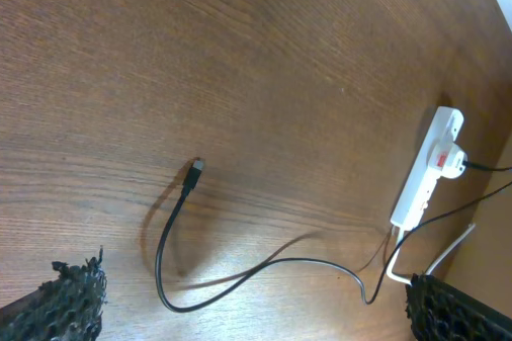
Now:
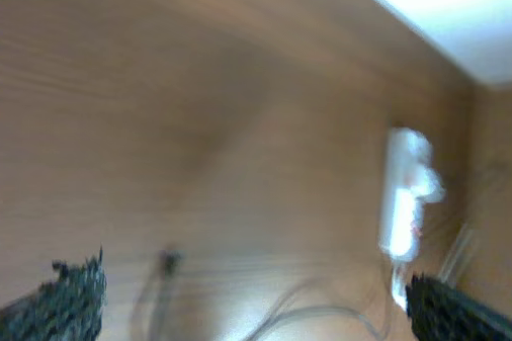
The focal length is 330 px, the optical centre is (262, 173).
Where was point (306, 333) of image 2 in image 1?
[299, 282]
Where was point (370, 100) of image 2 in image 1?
[428, 66]
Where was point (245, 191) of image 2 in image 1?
[280, 125]
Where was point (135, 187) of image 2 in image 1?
[172, 86]
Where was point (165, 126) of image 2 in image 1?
[218, 28]
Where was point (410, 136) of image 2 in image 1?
[456, 115]
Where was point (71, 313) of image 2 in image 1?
on the gripper
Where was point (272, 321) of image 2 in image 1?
[272, 261]
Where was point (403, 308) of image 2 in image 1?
[393, 284]
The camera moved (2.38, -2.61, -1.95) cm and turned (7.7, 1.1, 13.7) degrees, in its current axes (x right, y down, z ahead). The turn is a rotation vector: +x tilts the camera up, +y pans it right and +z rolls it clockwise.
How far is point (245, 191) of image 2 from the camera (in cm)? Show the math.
Same point in image 1: (280, 125)
Lens distortion: small
Corrected for the turn = (280, 125) rotated by (-7.7, -1.1, -13.7) degrees = (267, 167)
Shift in y = 167 − 191 = -24 px
Pixels from centre = 167 − 173 = -6 px
Depth = (focal length × move down − pixels from centre × move ahead) / shift = (330 × (-2.61) − (-6) × (-1.95)) / (-24) = (-861.3 − 11.7) / (-24) = -873 / (-24) = 36.4 cm
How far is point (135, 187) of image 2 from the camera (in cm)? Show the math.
Same point in image 1: (172, 86)
Lens distortion: small
Corrected for the turn = (172, 86) rotated by (-7.7, -1.1, -13.7) degrees = (155, 155)
Shift in y = 155 − 187 = -32 px
Pixels from centre = 155 − 173 = -18 px
Depth = (focal length × move down − pixels from centre × move ahead) / shift = (330 × (-2.61) − (-18) × (-1.95)) / (-32) = (-861.3 − 35.1) / (-32) = -896.4 / (-32) = 28.0 cm
